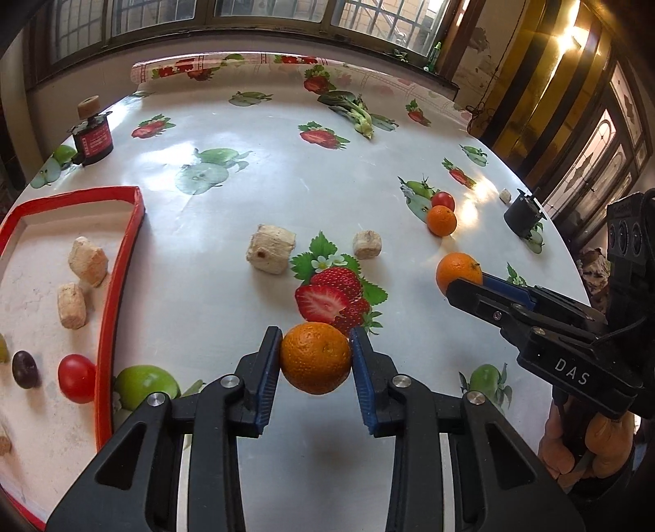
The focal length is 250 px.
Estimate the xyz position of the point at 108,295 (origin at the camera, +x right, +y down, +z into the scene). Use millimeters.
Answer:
(-131, 17, 120)

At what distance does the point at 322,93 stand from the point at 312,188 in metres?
0.361

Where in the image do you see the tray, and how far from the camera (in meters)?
(119, 262), 0.136 meters

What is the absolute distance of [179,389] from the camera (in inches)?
5.04

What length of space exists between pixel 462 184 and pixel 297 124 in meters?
0.297

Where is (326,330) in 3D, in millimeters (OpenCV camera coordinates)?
(5, 28, 111)

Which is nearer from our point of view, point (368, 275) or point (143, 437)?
point (143, 437)

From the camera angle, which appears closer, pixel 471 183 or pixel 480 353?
pixel 480 353

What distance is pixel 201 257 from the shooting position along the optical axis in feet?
0.605

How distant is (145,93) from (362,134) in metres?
0.479

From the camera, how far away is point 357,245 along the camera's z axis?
0.667ft

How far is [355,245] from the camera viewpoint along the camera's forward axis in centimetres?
20.6

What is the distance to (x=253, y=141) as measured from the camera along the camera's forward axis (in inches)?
11.57

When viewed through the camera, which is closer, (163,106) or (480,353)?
(480,353)

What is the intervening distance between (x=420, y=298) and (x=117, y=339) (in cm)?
24.5

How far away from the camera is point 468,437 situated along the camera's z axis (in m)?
0.052

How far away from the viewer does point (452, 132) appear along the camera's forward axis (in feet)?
1.789

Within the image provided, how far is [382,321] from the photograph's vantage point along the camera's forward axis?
0.615ft
